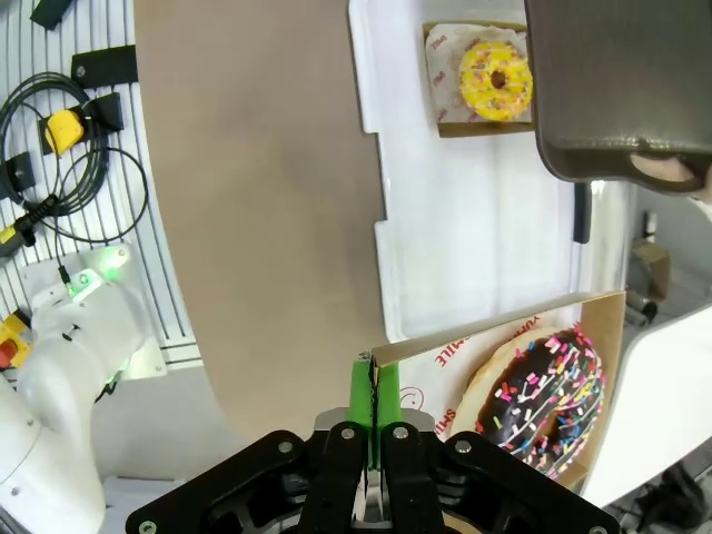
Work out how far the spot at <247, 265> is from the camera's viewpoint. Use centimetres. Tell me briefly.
Depth: 46.1cm.
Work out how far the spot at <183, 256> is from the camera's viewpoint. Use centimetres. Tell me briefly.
Depth: 44.3cm.
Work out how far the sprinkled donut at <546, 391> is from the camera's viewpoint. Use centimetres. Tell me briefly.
Depth: 16.0cm.
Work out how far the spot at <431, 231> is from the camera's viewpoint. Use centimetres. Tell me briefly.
Depth: 47.7cm.
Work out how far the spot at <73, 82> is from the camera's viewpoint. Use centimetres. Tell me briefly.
Depth: 43.6cm.
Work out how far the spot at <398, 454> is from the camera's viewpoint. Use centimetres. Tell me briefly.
Depth: 9.2cm.
